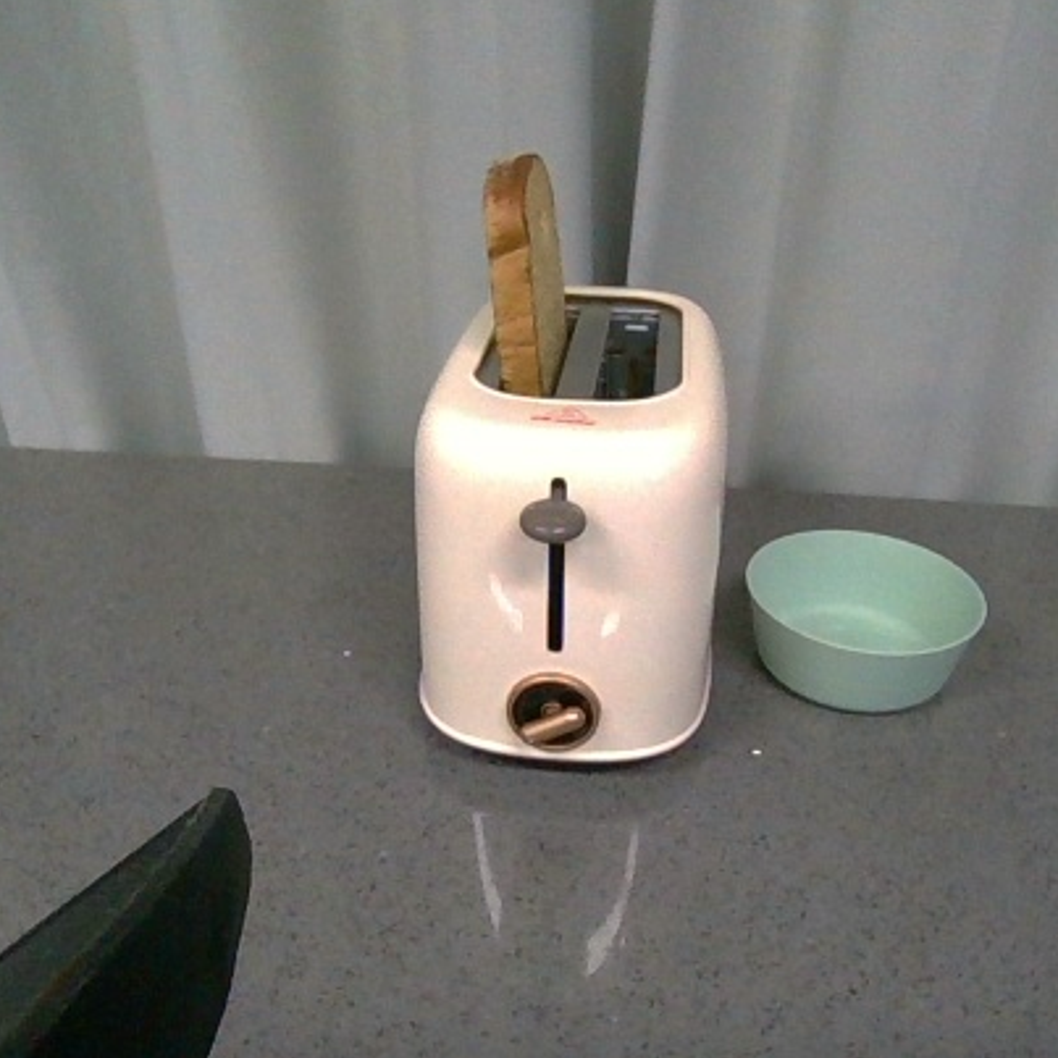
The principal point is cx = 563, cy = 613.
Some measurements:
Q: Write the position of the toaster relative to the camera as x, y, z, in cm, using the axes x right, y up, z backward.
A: (0.2, 3.8, -38.2)
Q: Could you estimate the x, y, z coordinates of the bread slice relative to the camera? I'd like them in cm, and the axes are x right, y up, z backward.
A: (-1.7, 15.6, -42.6)
